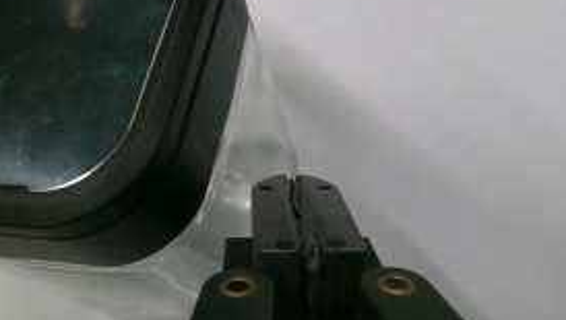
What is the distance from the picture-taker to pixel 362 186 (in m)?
0.150

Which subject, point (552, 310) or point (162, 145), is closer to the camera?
point (162, 145)

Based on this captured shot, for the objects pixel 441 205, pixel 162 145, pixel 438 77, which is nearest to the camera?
pixel 162 145

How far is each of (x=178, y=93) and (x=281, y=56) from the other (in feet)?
0.401

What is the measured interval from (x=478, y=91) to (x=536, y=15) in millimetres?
40

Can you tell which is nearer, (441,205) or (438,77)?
(441,205)

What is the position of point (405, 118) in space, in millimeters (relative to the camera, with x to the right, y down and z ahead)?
(42, -14, 159)

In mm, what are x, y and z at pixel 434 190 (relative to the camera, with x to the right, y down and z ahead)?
(47, 10, 144)

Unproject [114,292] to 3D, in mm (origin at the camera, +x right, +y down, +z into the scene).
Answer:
(-57, 45, 147)

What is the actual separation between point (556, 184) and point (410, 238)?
0.149ft

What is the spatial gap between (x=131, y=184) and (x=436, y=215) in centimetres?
10.4

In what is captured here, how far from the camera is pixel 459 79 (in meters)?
0.164

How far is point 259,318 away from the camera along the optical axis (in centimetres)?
6.0

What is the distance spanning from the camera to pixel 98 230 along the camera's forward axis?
64mm

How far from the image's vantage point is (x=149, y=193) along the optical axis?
0.215 feet

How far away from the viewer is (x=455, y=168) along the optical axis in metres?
0.147

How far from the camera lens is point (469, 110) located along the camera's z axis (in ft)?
0.513

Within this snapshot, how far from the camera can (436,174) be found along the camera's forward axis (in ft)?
0.482

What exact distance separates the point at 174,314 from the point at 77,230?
0.272 ft

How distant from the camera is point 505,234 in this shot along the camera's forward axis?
5.23 inches

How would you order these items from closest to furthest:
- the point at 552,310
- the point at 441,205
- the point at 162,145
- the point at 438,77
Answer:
1. the point at 162,145
2. the point at 552,310
3. the point at 441,205
4. the point at 438,77

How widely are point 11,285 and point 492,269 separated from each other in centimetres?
16.1

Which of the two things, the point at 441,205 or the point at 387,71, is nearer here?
the point at 441,205
